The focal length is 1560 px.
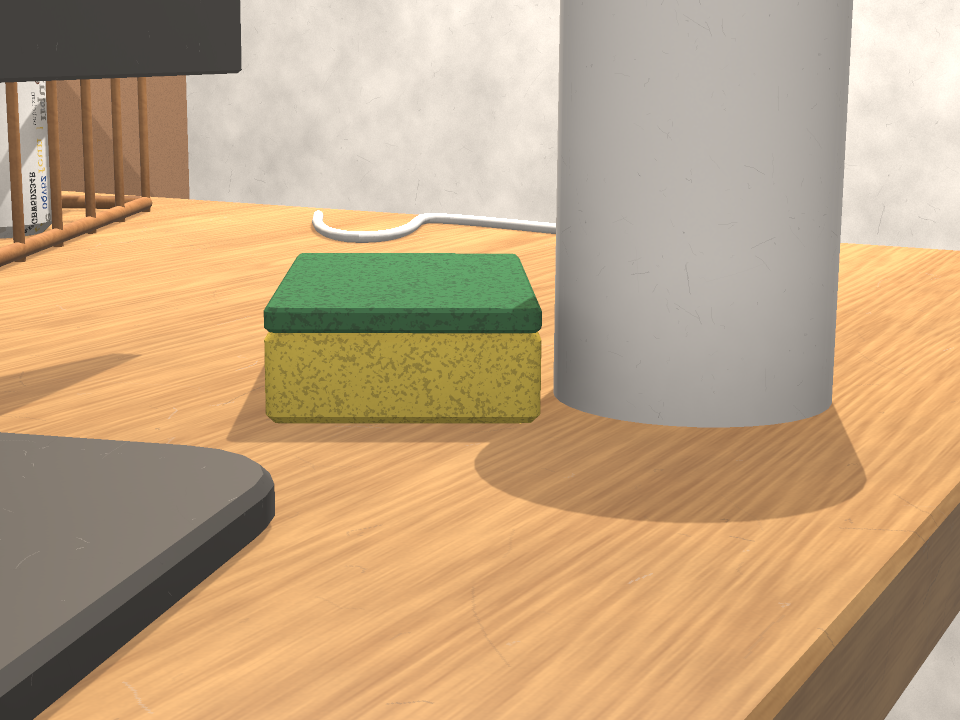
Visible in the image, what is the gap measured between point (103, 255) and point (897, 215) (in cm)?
56.8

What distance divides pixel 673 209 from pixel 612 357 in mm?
39

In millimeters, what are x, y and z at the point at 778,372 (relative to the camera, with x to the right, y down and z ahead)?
(71, 3, 373)

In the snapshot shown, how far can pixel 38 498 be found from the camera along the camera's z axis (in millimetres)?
274

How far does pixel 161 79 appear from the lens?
2.155m

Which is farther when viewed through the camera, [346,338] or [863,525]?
[346,338]

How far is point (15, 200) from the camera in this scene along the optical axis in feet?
2.087

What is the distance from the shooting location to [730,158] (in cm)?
35.9

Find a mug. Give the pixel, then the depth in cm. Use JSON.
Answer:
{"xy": [699, 208], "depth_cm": 36.1}

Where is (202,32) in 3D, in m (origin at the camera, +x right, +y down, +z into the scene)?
(-0.079, -0.093, 0.444)

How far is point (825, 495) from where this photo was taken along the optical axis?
1.035 ft

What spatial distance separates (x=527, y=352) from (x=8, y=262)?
324 mm

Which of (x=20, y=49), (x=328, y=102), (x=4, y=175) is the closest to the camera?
(x=20, y=49)

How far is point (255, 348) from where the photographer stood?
0.463m

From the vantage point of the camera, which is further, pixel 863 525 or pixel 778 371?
pixel 778 371

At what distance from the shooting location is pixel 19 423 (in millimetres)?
370

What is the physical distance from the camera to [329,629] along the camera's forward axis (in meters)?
0.241

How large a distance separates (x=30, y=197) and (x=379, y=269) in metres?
0.344
